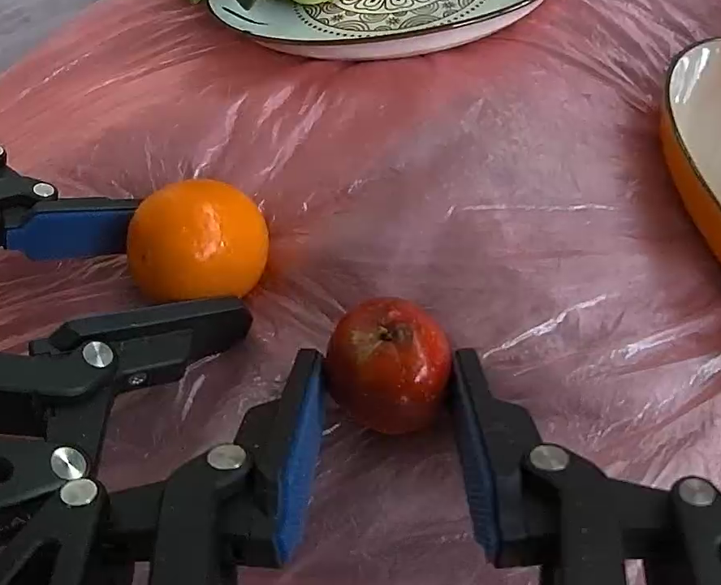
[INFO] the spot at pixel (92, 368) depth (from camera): 9.4 centimetres
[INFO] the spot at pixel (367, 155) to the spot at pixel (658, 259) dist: 9.8 centimetres
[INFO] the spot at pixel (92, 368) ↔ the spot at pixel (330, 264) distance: 7.0 centimetres
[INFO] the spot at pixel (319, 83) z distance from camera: 17.5 centimetres
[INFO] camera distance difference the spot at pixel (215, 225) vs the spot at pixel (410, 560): 2.5 centimetres
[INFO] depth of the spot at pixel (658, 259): 13.3 centimetres
